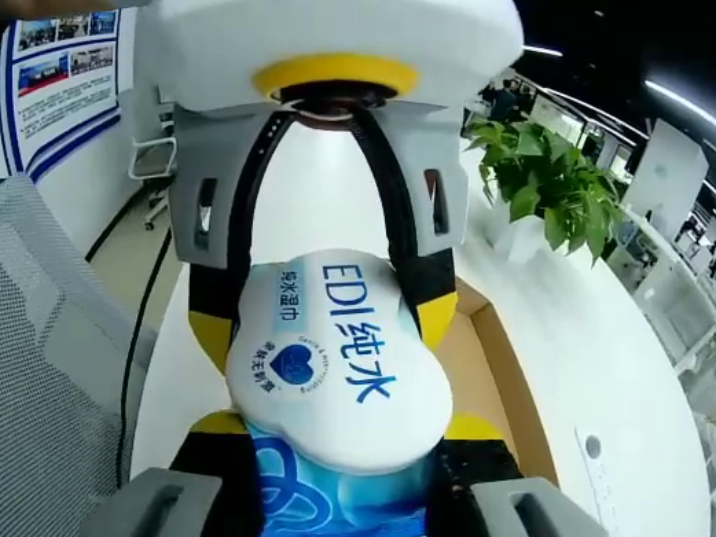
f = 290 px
> Does pixel column 281, row 305 appear closer to the camera than pixel column 576, row 350 in this picture? Reply YES or NO.
YES
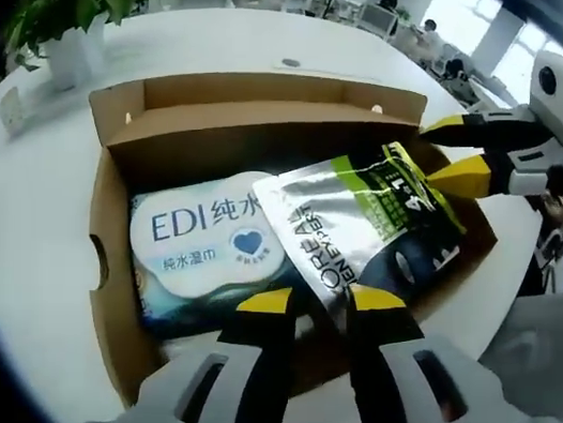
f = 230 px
> Does pixel column 447, row 40 appear closer to the camera than pixel column 240, row 182 in this picture? Reply YES or NO.
NO
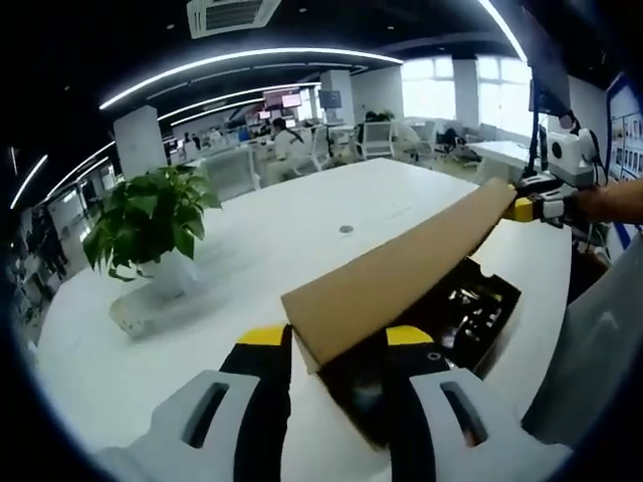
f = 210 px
> Does pixel column 336, row 319 appear closer to the camera than pixel column 353, row 174 in this picture? Reply YES or NO.
YES
